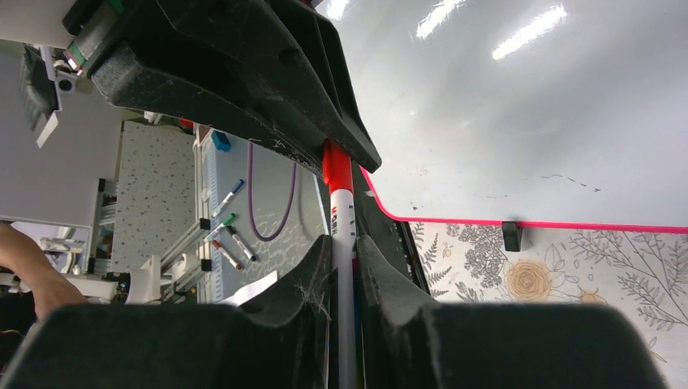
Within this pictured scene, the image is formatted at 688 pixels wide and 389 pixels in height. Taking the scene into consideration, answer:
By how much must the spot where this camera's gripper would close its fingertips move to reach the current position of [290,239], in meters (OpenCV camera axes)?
(-0.101, 0.054, 0.473)

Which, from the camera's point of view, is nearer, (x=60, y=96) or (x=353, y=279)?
(x=353, y=279)

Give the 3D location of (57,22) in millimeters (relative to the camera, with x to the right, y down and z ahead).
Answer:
(-90, -55, 108)

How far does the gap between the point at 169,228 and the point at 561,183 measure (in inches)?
94.86

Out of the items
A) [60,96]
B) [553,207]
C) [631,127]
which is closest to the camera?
[631,127]

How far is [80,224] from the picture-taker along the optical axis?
2.01 metres

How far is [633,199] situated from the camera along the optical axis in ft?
0.85

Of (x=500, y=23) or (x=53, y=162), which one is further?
(x=53, y=162)

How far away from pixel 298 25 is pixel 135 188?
97.93 inches

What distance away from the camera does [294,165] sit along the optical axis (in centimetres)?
64.8

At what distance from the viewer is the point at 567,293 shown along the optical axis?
32.0 centimetres

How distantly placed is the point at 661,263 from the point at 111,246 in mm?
2445

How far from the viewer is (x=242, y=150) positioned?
82.2 centimetres

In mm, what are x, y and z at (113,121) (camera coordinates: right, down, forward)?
(-1559, -512, 2321)

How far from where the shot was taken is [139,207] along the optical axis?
2.22m

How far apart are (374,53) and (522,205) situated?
0.20 metres

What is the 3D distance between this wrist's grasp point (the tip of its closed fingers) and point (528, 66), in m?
0.20

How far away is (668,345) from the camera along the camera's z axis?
0.880ft

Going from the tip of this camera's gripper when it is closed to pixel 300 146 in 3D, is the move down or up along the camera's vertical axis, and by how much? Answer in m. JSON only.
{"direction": "up", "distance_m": 0.043}

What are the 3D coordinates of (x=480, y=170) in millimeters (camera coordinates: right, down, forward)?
(125, -26, 329)

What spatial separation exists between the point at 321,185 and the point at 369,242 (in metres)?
0.47

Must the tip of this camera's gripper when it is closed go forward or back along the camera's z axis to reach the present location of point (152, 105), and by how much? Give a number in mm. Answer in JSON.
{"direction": "back", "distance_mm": 25}

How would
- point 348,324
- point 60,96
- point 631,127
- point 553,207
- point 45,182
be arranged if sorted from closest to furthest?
point 348,324 → point 631,127 → point 553,207 → point 60,96 → point 45,182

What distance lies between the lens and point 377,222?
49.3 centimetres

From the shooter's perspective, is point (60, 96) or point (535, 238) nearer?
point (535, 238)

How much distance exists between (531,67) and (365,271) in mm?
229

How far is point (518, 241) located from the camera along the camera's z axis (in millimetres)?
330
